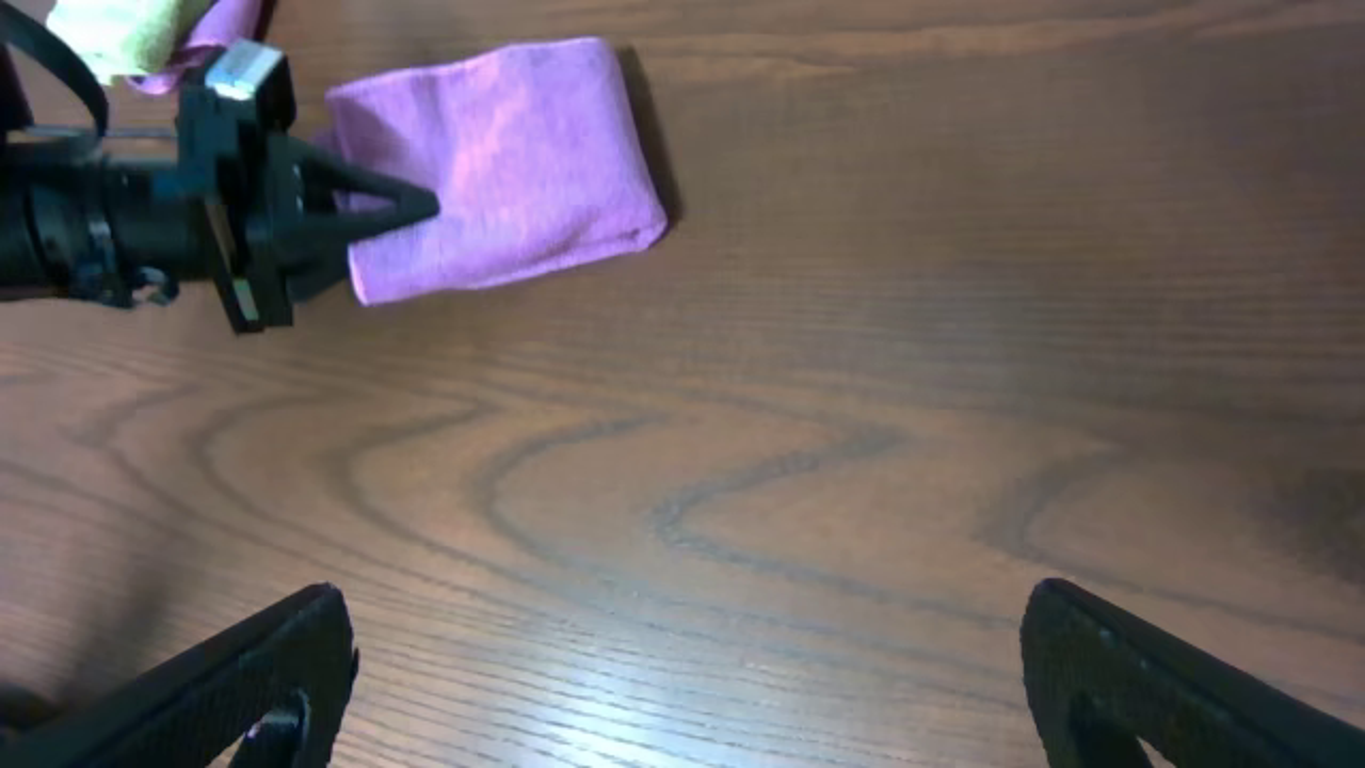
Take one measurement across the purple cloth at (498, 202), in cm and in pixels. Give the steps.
Real span ≈ 11.4 cm
Edge pixels: (467, 60), (516, 280)
Span in the image = √((516 − 467)² + (280 − 60)²) = 225 px
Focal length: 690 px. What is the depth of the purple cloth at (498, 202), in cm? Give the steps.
Depth = focal length × real span / span in the image = 690 × 11.4 / 225 = 35.0 cm
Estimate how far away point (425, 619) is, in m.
0.331
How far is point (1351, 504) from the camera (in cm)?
22.9
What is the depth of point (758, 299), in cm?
31.9
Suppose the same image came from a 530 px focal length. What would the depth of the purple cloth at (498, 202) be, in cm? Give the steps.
Depth = focal length × real span / span in the image = 530 × 11.4 / 225 = 26.9 cm
